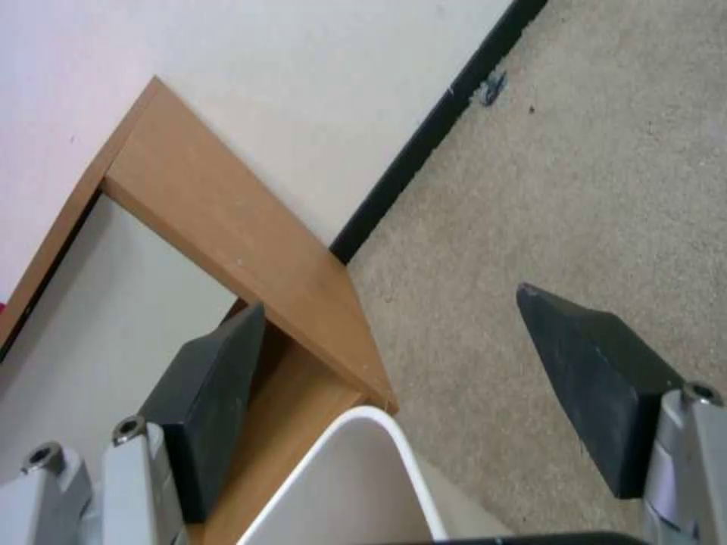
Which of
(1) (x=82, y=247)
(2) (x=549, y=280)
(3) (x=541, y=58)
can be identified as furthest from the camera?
(3) (x=541, y=58)

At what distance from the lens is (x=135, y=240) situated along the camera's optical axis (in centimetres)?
36.5

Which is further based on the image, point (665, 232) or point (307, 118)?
point (307, 118)

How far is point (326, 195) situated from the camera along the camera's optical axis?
80.8 cm

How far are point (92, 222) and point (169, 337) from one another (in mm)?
124

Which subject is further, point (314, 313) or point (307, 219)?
point (307, 219)

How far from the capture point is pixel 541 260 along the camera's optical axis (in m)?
0.529

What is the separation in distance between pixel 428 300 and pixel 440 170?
23.6 cm

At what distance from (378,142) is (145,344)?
0.549 metres

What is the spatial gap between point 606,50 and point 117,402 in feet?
2.673

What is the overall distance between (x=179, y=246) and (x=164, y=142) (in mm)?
155

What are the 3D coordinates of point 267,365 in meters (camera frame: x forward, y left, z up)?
(0.733, 0.193, -0.139)

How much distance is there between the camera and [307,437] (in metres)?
0.575

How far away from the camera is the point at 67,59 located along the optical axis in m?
0.563

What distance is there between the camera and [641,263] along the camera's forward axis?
1.444 ft

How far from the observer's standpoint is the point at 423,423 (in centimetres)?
53.8

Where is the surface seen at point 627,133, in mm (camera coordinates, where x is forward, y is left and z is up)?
(523, -374, 149)

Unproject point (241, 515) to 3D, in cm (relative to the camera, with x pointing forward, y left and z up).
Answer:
(60.3, 20.2, -29.9)

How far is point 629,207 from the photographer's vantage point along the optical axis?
0.478 m

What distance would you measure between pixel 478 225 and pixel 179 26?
552mm

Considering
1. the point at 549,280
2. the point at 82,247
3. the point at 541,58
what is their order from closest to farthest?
the point at 82,247 < the point at 549,280 < the point at 541,58

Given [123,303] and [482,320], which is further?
[482,320]

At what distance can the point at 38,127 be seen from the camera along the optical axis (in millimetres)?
584
